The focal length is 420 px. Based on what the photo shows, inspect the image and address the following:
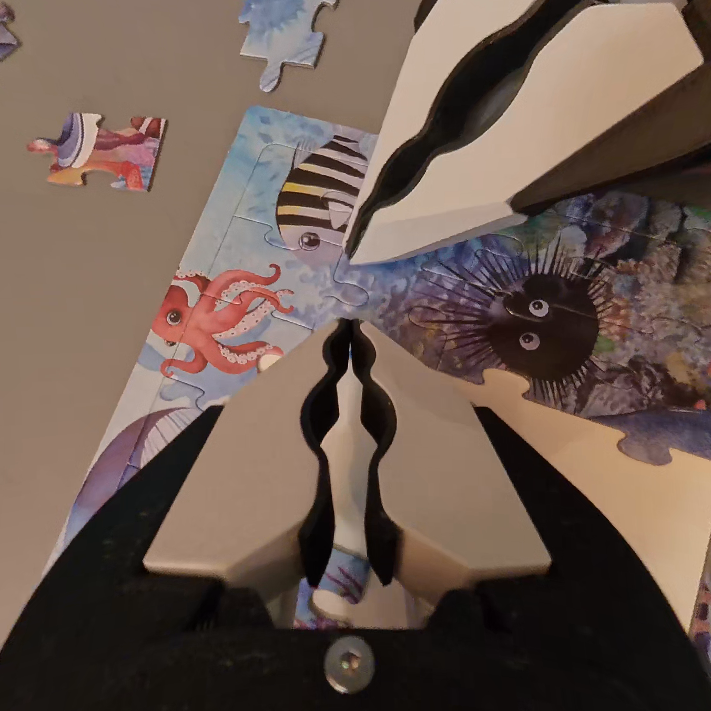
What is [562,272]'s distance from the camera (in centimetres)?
15.1

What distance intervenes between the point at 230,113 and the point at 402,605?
0.659ft

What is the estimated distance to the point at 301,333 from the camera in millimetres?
157

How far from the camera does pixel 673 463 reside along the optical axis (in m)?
0.132

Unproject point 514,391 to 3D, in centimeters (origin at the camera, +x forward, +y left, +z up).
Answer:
(14.3, -5.4, -1.3)

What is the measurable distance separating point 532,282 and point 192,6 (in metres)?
0.196

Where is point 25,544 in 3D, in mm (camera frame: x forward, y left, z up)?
(150, 119, -69)

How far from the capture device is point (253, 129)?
0.589 ft

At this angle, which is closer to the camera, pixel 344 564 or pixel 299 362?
pixel 299 362

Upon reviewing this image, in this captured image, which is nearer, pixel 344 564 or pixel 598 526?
pixel 598 526

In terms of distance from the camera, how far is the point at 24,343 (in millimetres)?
170

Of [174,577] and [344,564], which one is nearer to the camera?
[174,577]

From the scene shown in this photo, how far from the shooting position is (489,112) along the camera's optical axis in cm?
12.7

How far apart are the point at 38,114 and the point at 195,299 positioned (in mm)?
121

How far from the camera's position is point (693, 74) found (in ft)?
0.259

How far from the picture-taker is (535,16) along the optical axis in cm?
9.8

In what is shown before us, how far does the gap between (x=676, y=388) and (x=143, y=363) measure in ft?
0.614

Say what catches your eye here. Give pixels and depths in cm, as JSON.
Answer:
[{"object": "octopus", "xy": [213, 323], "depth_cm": 16.2}, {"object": "striped fish", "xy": [311, 204], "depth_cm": 16.9}, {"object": "partly built jigsaw puzzle", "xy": [535, 323], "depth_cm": 14.8}]
